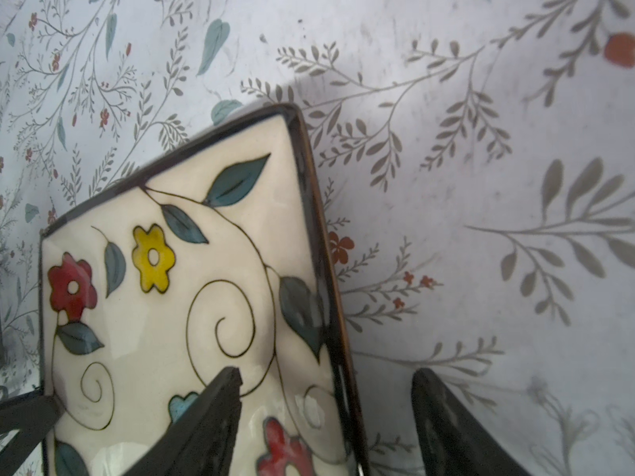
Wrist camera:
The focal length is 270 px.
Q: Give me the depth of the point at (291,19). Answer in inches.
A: 5.1
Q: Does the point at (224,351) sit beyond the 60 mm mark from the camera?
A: yes
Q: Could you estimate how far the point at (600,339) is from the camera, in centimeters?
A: 7.6
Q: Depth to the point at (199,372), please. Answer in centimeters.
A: 12.5
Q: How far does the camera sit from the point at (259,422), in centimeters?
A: 10.7
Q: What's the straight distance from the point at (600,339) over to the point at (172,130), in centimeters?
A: 21.9
